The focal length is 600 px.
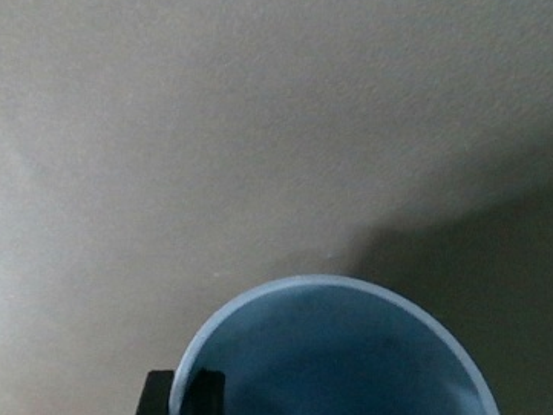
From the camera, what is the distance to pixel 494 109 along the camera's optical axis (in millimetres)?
138

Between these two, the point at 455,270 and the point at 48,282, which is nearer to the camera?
the point at 455,270

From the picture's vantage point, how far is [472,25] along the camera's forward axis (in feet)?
0.423

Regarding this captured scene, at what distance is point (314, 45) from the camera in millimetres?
147

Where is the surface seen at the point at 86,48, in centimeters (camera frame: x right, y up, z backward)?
(-5.9, 5.0, -18.1)

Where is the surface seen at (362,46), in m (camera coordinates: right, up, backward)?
(0.020, 0.038, -0.142)

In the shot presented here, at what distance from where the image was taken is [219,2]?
0.151 metres

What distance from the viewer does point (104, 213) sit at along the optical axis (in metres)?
0.228

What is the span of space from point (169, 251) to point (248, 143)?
6.9 cm

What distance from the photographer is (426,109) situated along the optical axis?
0.145 m

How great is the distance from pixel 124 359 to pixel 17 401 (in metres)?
0.172

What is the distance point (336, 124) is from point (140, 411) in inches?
3.43

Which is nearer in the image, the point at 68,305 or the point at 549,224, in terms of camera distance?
the point at 549,224

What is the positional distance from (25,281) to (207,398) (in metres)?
0.186

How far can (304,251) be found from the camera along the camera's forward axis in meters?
0.192

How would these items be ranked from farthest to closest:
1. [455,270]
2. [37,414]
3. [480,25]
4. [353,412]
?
1. [37,414]
2. [353,412]
3. [455,270]
4. [480,25]

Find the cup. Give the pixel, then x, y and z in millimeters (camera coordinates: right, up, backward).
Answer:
[373,369], at (28, -48, -178)

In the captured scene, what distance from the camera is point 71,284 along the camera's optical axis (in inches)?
10.74
